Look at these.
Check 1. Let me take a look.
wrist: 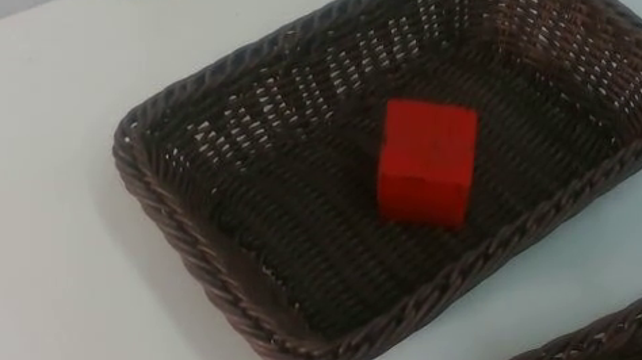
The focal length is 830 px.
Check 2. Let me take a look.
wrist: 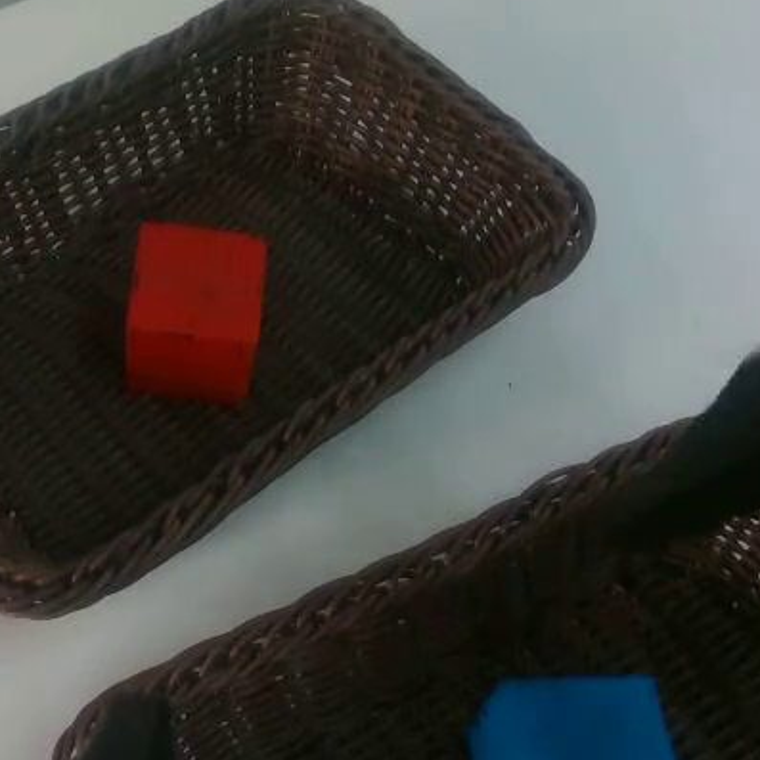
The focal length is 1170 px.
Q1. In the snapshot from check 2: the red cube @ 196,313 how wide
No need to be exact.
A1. 5 centimetres.

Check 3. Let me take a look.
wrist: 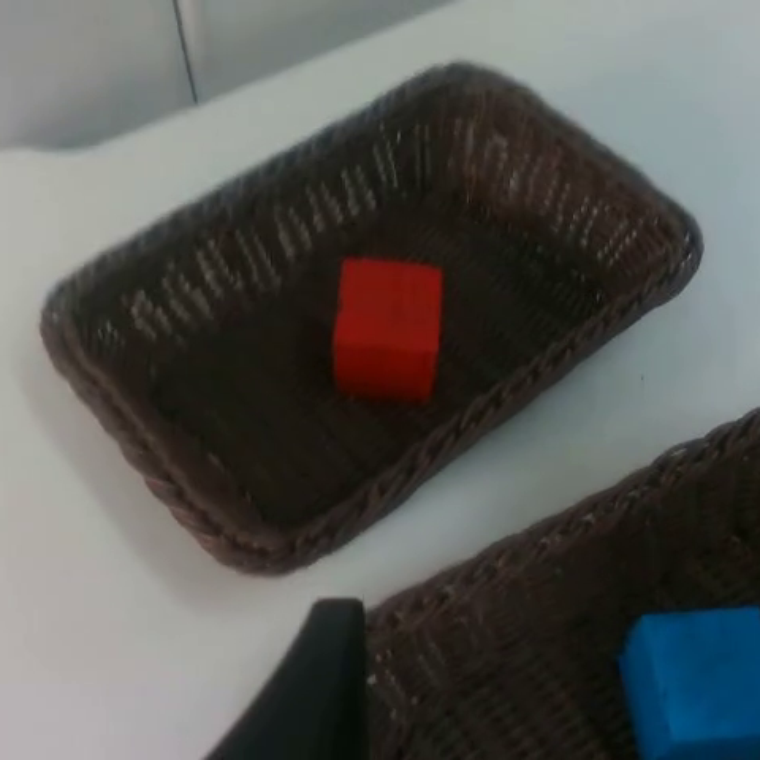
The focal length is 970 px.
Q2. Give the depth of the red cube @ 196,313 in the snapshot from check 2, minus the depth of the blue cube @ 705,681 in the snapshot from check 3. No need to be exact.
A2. 6 centimetres.

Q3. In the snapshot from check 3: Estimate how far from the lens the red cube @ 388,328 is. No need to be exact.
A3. 46 centimetres.

